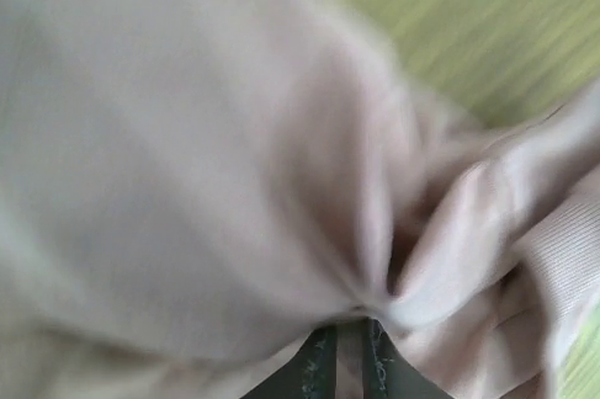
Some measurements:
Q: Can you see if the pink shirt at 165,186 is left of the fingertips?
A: Yes
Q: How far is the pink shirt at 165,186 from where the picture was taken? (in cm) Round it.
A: Approximately 15 centimetres
